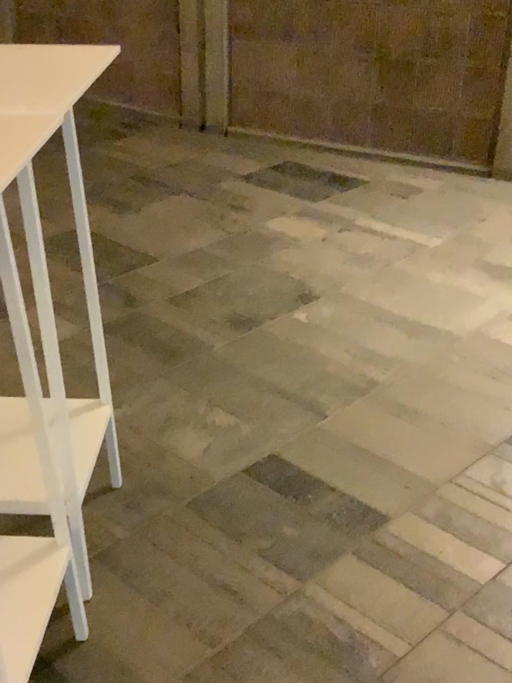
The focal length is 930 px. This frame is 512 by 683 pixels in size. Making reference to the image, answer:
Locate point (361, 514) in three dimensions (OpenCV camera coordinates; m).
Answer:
(0.29, 0.47, 2.52)

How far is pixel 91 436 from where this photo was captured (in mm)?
2327

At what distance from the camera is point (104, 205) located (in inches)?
186

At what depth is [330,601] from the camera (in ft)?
7.27

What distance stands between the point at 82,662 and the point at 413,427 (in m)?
1.32

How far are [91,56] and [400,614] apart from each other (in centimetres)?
147

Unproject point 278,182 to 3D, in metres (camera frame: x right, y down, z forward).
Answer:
(0.12, -0.85, 5.04)

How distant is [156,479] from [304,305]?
1.27m

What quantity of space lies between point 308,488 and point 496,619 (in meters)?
0.65

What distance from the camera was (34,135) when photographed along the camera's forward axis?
1499mm

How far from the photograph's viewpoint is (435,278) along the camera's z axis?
12.9 feet

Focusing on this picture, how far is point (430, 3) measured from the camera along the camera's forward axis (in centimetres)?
488

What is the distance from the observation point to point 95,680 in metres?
1.98

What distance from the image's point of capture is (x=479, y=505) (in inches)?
101

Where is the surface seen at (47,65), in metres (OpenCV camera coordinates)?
(-0.45, -0.59, 2.00)

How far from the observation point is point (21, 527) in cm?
203

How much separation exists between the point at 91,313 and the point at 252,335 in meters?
1.17
